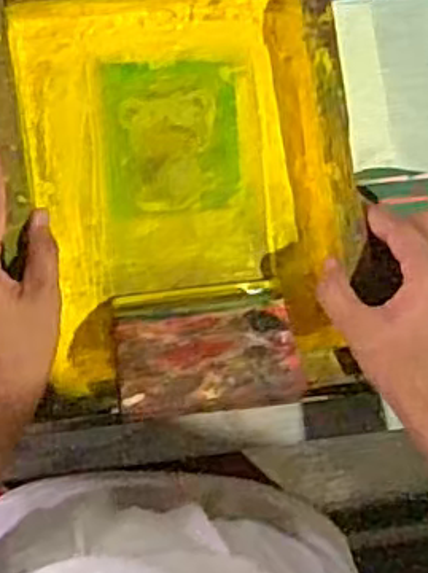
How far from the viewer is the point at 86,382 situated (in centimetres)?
60.2

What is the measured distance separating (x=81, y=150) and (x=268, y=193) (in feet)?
0.454

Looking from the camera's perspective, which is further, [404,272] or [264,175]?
[264,175]

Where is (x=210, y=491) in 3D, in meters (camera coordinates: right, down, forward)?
(-0.003, 0.135, 0.611)

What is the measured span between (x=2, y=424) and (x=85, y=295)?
0.124 metres

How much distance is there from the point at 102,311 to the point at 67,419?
0.265ft

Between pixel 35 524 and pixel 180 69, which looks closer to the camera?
pixel 35 524

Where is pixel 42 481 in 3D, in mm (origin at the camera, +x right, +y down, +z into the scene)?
(-122, 136, 640)

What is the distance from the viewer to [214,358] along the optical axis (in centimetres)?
58.9

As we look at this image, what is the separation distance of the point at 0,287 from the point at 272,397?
0.185 meters

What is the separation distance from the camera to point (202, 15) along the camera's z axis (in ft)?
2.070

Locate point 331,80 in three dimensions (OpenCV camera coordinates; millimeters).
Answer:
(81, -142, 600)

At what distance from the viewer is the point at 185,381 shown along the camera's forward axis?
1.902 ft

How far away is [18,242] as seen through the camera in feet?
1.902

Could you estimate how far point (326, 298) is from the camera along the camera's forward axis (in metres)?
0.597

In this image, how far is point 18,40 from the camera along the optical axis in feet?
2.004

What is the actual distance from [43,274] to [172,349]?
0.100 metres

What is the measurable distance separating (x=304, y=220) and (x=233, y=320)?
9.4cm

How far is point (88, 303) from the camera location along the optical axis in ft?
2.077

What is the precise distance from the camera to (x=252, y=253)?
647 mm
